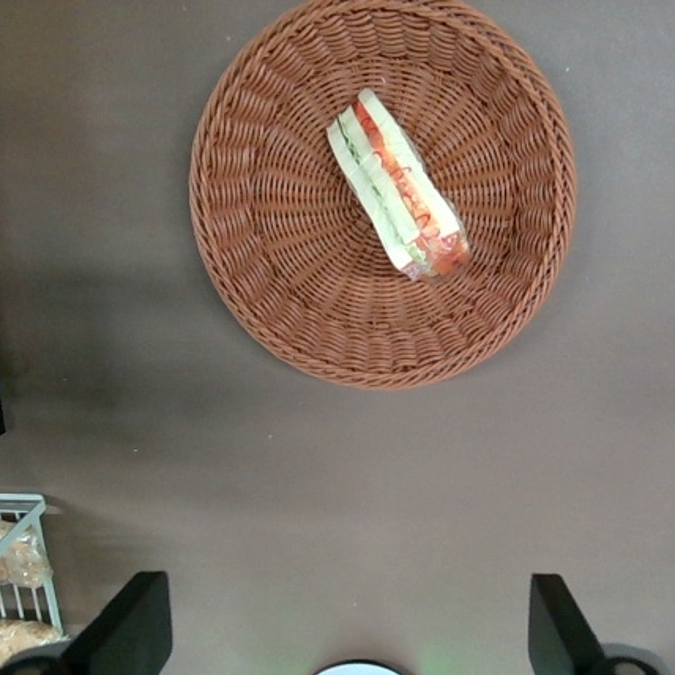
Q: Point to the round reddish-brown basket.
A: [270, 237]
